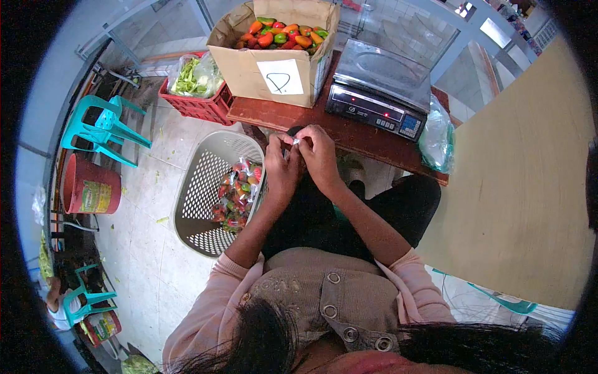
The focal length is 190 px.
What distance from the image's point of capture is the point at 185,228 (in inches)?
24.55

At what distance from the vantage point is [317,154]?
346 millimetres

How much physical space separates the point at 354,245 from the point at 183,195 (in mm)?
637

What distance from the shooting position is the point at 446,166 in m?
0.581

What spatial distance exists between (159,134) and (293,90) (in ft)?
4.131

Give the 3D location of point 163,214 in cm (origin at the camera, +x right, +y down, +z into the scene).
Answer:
(-95.5, 20.7, 99.9)

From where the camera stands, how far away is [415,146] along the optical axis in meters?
0.590

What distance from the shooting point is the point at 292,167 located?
37.1 centimetres

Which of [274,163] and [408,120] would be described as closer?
[274,163]

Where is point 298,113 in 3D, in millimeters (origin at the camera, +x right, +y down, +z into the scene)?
(-30, -238, 620)

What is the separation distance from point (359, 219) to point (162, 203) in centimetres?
125.8

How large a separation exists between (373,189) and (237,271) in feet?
2.647

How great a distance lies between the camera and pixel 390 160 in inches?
23.96

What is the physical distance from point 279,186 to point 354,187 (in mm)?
685

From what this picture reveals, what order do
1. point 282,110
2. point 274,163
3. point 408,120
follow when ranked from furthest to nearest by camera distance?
point 282,110
point 408,120
point 274,163

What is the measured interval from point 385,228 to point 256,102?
59.1 cm

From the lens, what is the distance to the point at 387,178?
100.9 centimetres

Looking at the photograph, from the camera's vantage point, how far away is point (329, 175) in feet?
1.146

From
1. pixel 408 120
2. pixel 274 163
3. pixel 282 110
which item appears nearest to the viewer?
pixel 274 163

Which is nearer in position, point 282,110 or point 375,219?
point 375,219

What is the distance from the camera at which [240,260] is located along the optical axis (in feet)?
1.164

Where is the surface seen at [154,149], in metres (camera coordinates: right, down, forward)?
(-1.161, -0.255, 1.089)
